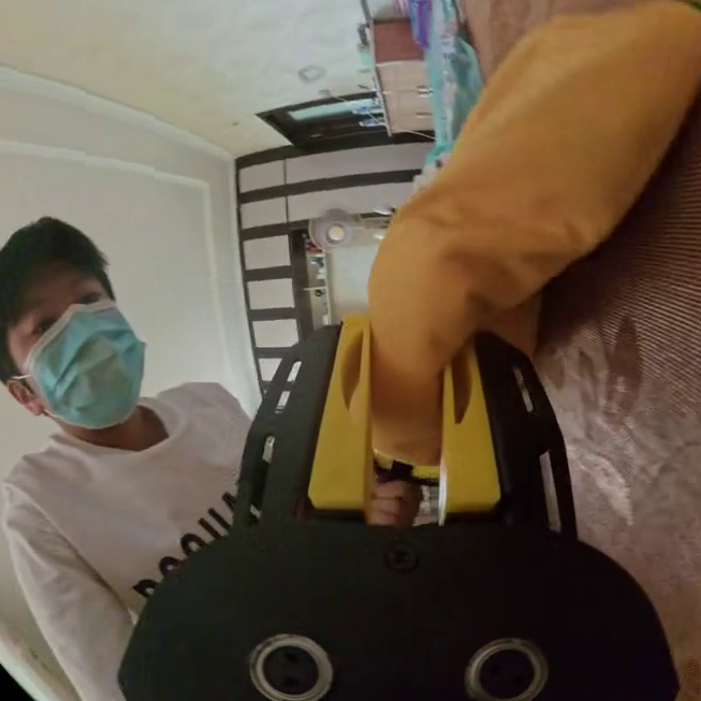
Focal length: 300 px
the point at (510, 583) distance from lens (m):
0.039
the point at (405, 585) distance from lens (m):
0.043
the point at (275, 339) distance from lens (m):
4.859
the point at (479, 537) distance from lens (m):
0.047
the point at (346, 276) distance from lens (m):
4.656
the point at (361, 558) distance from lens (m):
0.048
